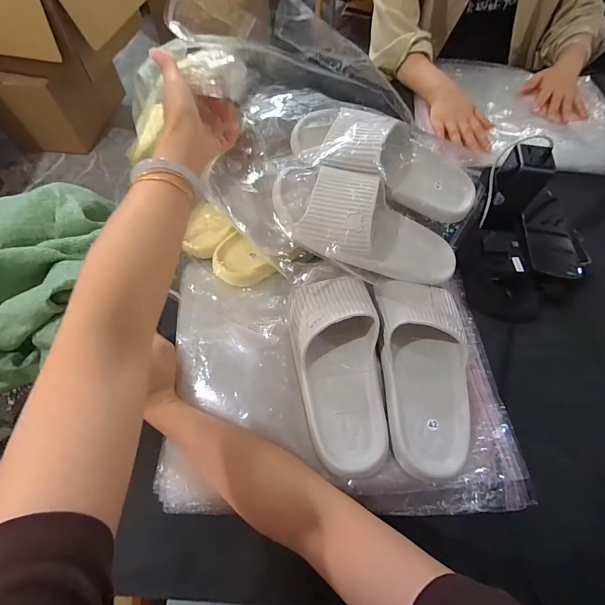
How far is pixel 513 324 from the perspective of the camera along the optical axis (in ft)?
1.56

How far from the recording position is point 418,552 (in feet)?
0.94

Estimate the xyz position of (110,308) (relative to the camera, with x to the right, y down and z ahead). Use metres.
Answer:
(-0.128, 0.004, 0.227)

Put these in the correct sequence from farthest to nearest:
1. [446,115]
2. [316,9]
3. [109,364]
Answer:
[316,9], [446,115], [109,364]

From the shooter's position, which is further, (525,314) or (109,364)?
(525,314)

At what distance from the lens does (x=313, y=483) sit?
1.086 ft

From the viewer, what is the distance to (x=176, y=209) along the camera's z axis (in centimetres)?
31.0

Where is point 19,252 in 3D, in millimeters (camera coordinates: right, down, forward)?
(-389, -69, 465)

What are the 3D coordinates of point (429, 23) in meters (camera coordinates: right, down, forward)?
(0.313, -0.686, 0.832)

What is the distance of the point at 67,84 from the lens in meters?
1.51

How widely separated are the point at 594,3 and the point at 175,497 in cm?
127.7

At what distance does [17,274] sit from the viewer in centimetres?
46.7

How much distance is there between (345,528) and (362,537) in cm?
1.6

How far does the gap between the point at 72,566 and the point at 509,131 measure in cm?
84.3

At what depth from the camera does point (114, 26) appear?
1.61 m

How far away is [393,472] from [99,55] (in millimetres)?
1922

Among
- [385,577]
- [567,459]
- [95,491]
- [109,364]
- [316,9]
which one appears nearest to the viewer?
[95,491]

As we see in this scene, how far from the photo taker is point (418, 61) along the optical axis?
0.71 m

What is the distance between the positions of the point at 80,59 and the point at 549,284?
6.276ft

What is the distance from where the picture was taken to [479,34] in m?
0.86

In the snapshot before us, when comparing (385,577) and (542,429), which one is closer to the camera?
(385,577)

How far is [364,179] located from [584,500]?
0.46 m

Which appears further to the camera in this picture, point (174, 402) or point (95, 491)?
point (174, 402)
